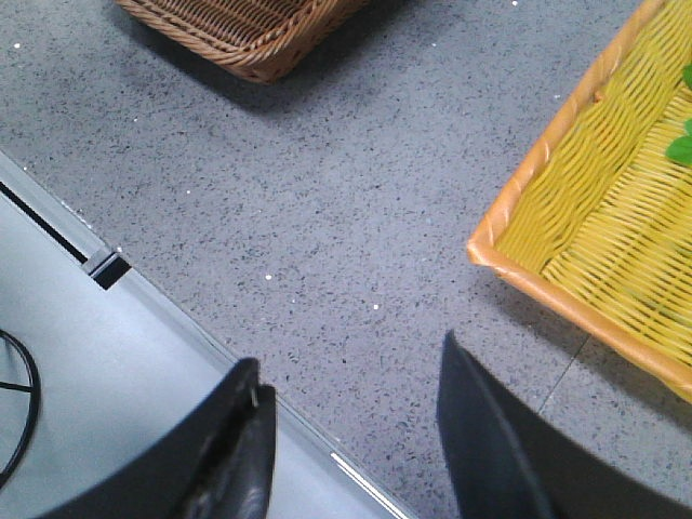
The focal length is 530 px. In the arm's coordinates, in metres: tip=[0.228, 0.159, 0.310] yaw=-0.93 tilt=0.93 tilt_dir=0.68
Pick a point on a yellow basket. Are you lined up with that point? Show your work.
Yellow basket: at (587, 227)
Going straight down, the gripper lands at: (375, 510)
Gap right in the image ≈ 0.140 m
Gap up in the image ≈ 0.156 m
Image right, in the arm's axes = (cos(yaw), sin(yaw)) = (cos(-0.93), sin(-0.93)) = (0.598, -0.802)
Image up, in the arm's axes = (-sin(yaw), cos(yaw)) = (0.802, 0.598)
Move = gap right · image right + gap up · image up = 0.140 · (0.598, -0.802) + 0.156 · (0.802, 0.598) = (0.209, -0.019) m
Target = tip + move = (0.228, 0.159) + (0.209, -0.019) = (0.437, 0.140) m
Distance to move = √(0.209² + (-0.019)²) = 0.210 m
Lined up (within 0.02 m)? 0.210 ≥ 0.02, so no
